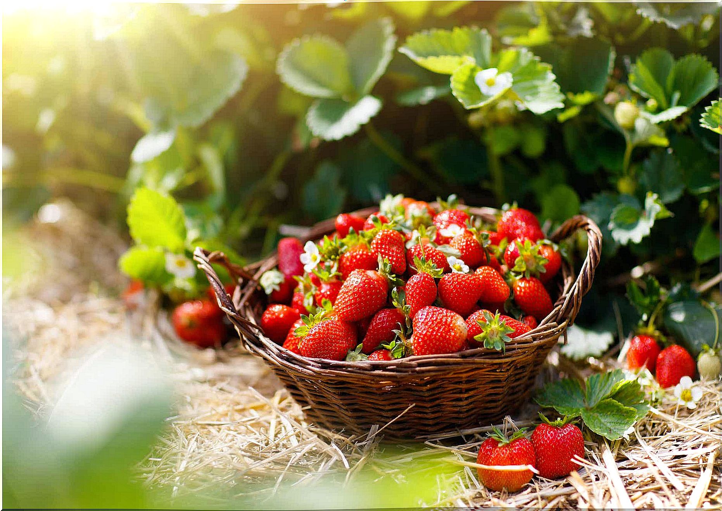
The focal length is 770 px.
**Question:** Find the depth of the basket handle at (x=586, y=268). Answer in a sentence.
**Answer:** The basket handle at (x=586, y=268) has a depth from the camera of 54.7cm.

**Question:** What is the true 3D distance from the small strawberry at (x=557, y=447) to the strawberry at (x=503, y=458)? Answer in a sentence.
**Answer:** The actual distance between the small strawberry at (x=557, y=447) and the strawberry at (x=503, y=458) is close to 3.7cm.

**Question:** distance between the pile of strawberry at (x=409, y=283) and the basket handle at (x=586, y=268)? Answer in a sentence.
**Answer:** The distance of the pile of strawberry at (x=409, y=283) from the basket handle at (x=586, y=268) is about 12.6cm.

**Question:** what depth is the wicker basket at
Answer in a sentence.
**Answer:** The z-distance from the camera to the wicker basket is 50.4cm.

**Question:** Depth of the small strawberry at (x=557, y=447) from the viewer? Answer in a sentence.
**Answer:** The photo places the small strawberry at (x=557, y=447) at a depth of 51.6cm.

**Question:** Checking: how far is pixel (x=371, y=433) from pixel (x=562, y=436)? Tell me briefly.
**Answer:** The real-world distance between pixel (x=371, y=433) and pixel (x=562, y=436) is approximately 13.1cm.

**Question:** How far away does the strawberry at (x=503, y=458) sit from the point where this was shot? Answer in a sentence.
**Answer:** In camera coordinates, the strawberry at (x=503, y=458) has a depth of 51.2cm.

